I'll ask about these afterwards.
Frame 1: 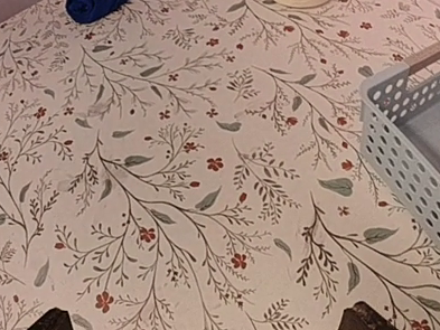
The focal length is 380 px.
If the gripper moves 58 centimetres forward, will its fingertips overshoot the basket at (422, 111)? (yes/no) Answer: yes
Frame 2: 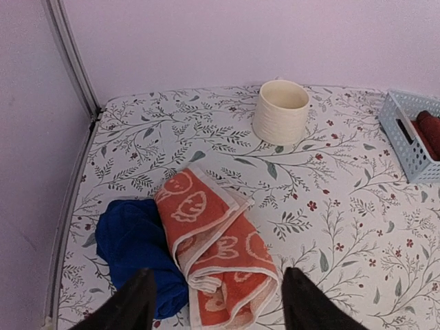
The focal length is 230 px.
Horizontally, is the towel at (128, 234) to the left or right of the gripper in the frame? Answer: left
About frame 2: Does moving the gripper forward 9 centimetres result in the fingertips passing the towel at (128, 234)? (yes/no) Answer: no
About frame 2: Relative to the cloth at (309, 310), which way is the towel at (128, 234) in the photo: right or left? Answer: left
